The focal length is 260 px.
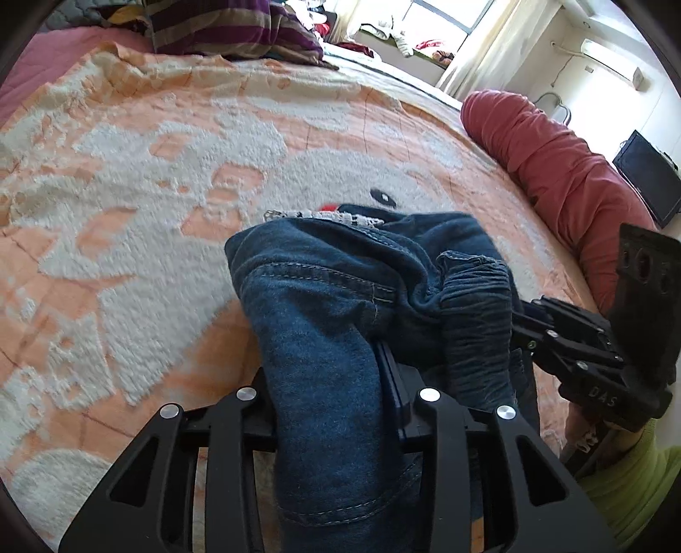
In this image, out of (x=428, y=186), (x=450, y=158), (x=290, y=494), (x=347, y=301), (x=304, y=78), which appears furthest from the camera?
(x=450, y=158)

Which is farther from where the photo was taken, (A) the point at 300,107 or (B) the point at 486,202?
(B) the point at 486,202

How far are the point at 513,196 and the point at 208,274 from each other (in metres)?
0.659

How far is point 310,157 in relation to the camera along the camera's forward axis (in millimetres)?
273

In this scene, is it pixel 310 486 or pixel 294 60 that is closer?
pixel 310 486

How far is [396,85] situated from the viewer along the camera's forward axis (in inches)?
30.91

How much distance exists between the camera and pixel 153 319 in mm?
124

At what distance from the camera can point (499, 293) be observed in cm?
10.3

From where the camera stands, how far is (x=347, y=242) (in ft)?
0.413

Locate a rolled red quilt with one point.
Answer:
[553,162]

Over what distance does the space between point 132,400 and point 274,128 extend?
32.3 cm

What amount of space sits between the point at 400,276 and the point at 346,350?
52 mm

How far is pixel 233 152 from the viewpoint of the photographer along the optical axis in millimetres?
235

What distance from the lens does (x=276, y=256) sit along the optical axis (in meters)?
0.107

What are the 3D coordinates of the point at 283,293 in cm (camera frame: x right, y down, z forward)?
(-2.1, 0.5, 9.8)

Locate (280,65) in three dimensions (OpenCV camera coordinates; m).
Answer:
(-0.125, -0.470, 0.417)

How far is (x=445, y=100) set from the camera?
3.299ft

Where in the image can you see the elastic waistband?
[477, 306]

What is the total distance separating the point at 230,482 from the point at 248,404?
3.0 centimetres
